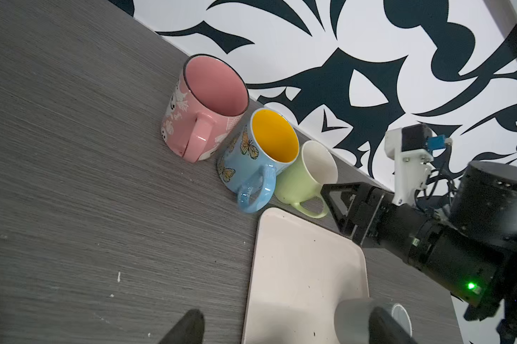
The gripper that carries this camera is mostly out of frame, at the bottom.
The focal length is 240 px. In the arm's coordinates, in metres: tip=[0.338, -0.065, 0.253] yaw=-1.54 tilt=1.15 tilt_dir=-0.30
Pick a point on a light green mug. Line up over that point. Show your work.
Light green mug: pixel (300, 178)
Spot straight below the gripper: (150, 341)
Offset right in the picture ≈ 0.147 m
Offset up in the picture ≈ 0.210 m
Picture right, in the arm's axes = (cos(yaw), sin(yaw)) = (cos(-1.54), sin(-1.54)) = (0.031, -1.000)
Picture up, in the arm's axes = (-sin(yaw), cos(yaw)) = (1.000, 0.031)
Move = offset right × picture right + offset up × picture up = 0.147 × (0.031, -1.000) + 0.210 × (1.000, 0.031) = (0.215, -0.140) m
Target = tip + move = (0.338, -0.065) + (0.215, -0.140) = (0.553, -0.205) m
Length of the move = √(0.215² + (-0.140)²) = 0.257 m
Lined up to begin with (within 0.02 m)? 0.257 ≥ 0.02, so no
